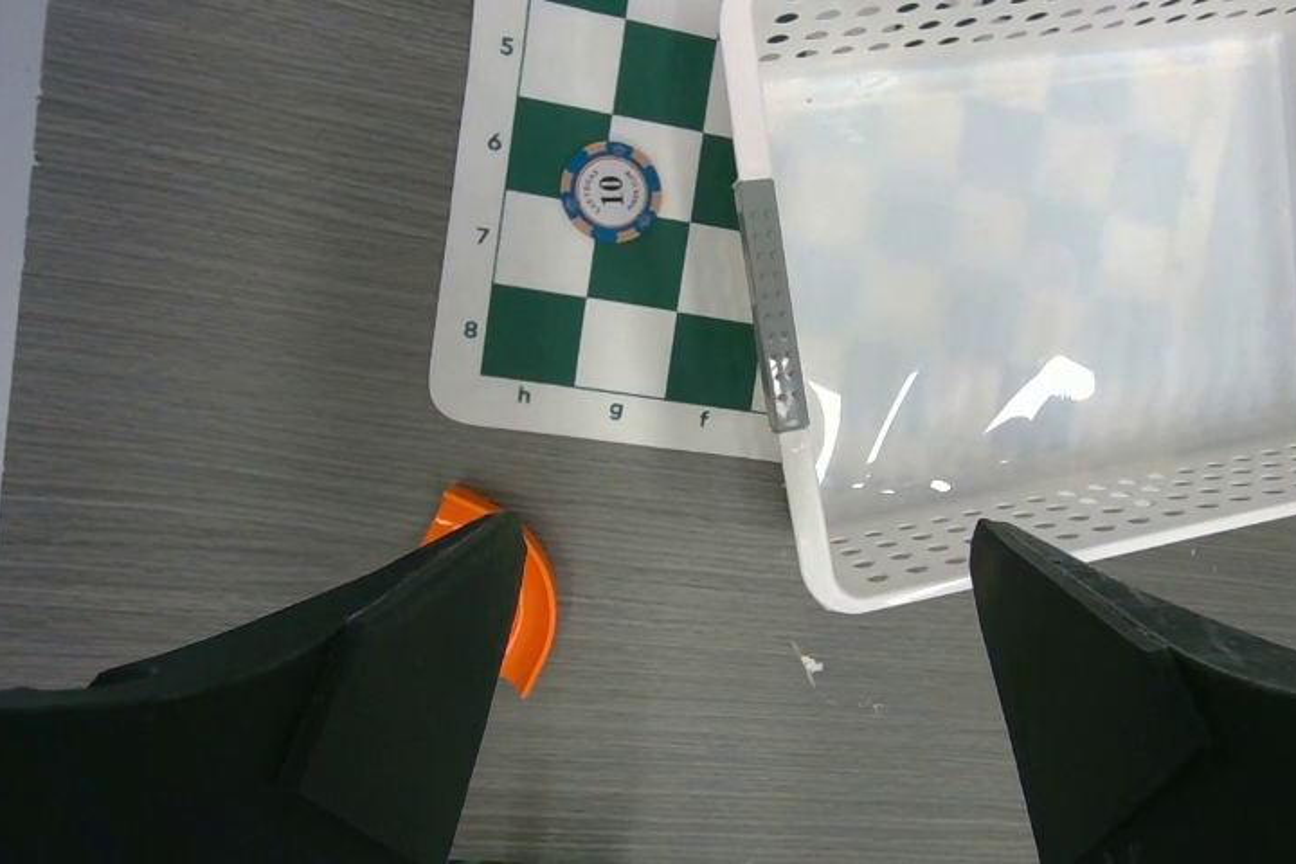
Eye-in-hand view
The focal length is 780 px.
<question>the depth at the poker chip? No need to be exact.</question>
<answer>about 0.31m</answer>
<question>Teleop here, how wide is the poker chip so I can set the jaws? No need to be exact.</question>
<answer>about 0.04m</answer>
